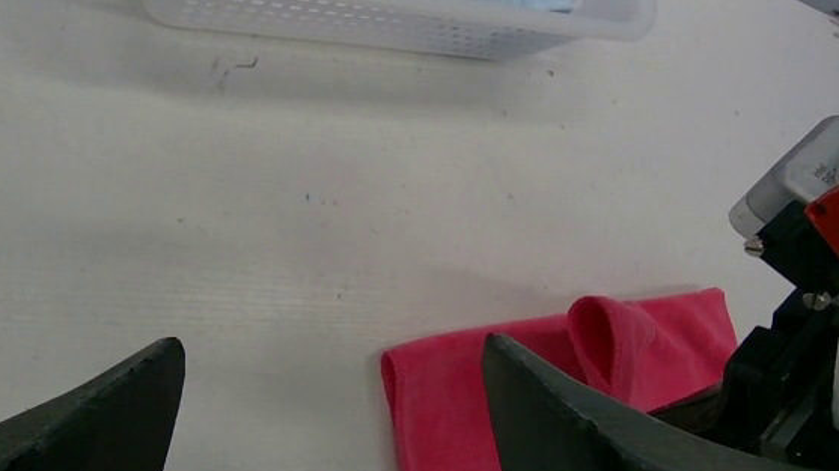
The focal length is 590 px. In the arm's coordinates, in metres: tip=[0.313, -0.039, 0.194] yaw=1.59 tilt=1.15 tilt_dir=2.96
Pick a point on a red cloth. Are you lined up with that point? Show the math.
Red cloth: at (455, 458)
Spot straight below the gripper: (205, 373)
Gap right in the picture ≈ 0.148 m
Gap up in the picture ≈ -0.047 m
Picture right, in the arm's axes = (cos(yaw), sin(yaw)) = (cos(1.59), sin(1.59)) = (-0.019, 1.000)
Picture up, in the arm's axes = (-sin(yaw), cos(yaw)) = (-1.000, -0.019)
Move = gap right · picture right + gap up · picture up = 0.148 · (-0.019, 1.000) + (-0.047) · (-1.000, -0.019) = (0.044, 0.149) m
New position = tip + move = (0.313, -0.039) + (0.044, 0.149) = (0.357, 0.110) m
Distance to move = √(0.044² + 0.149²) = 0.155 m
Lined up (within 0.02 m)? 0.155 ≥ 0.02, so no
